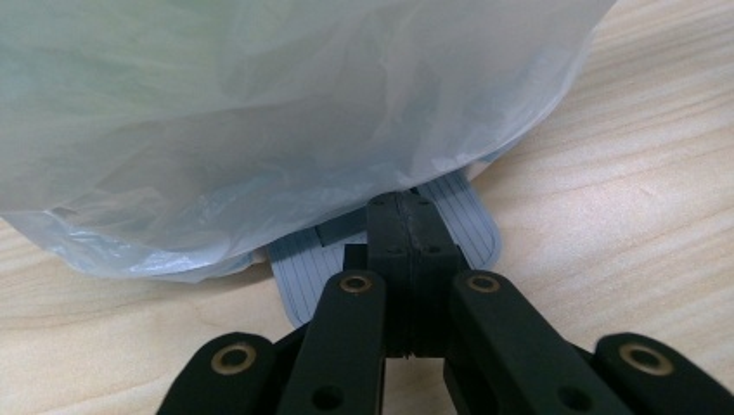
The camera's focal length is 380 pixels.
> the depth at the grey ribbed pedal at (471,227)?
About 11.8 cm.
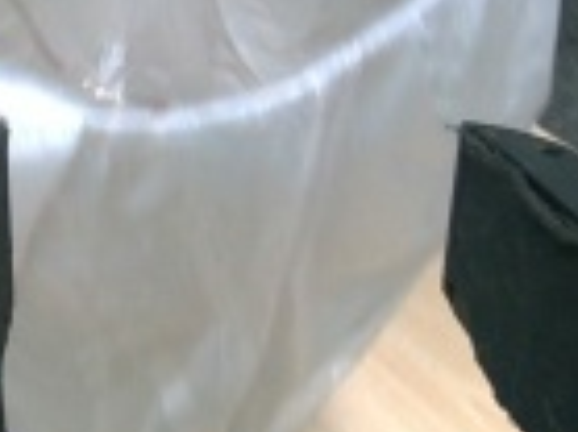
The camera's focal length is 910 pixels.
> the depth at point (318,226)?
About 22.0 cm.
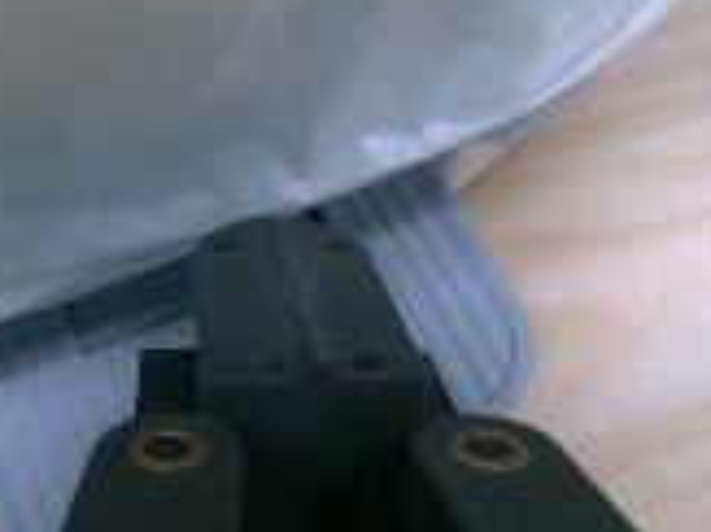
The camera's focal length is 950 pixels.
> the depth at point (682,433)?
About 12.2 cm.
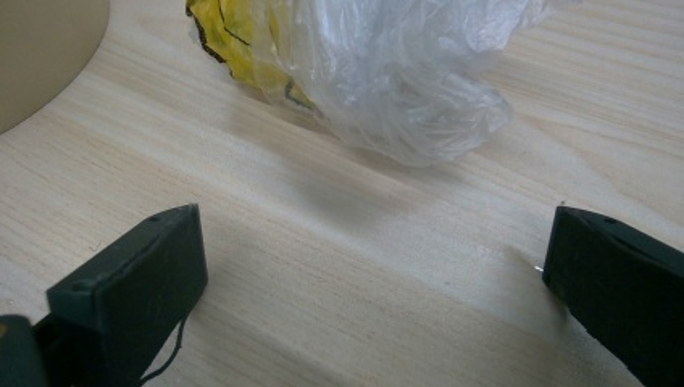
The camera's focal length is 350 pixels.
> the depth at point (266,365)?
About 8.6 cm.
